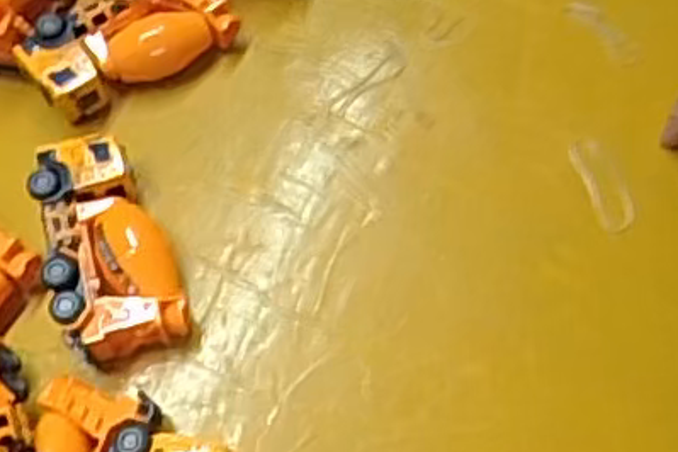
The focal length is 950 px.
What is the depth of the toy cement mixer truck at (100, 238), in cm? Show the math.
Opposite edges: (66, 140), (137, 357)
Real span ≈ 10.6 cm
Span in the image = √((137 − 66)² + (357 − 140)²) = 228 px
Distance = focal length × real span ÷ span in the image = 950 × 10.6 ÷ 228 = 44.2 cm
